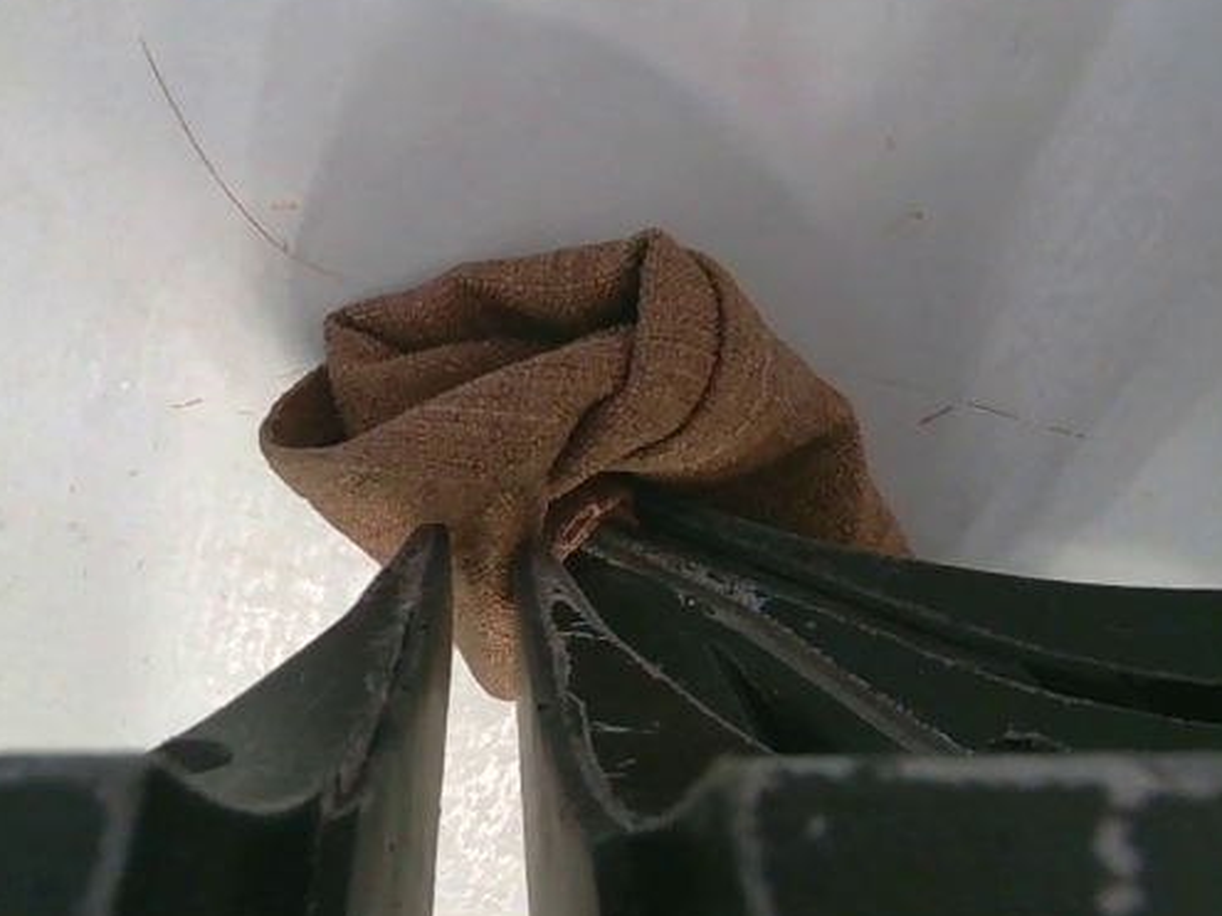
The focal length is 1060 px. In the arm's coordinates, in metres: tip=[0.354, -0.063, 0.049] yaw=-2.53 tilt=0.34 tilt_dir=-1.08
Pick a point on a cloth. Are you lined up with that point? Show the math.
Cloth: pixel (578, 374)
Going straight down, the gripper lands at: (468, 427)
Gap right in the picture ≈ 0.014 m
Gap up in the picture ≈ 0.027 m
Picture right, in the arm's axes = (cos(yaw), sin(yaw)) = (cos(-2.53), sin(-2.53)) = (-0.819, -0.574)
Picture up, in the arm's axes = (-sin(yaw), cos(yaw)) = (0.574, -0.819)
Move = gap right × picture right + gap up × picture up = 0.014 × (-0.819, -0.574) + 0.027 × (0.574, -0.819) = (0.004, -0.030) m
Target = tip + move = (0.354, -0.063) + (0.004, -0.030) = (0.358, -0.093) m
Distance to move = √(0.004² + (-0.030)²) = 0.030 m
Lined up (within 0.02 m)? 0.030 ≥ 0.02, so no
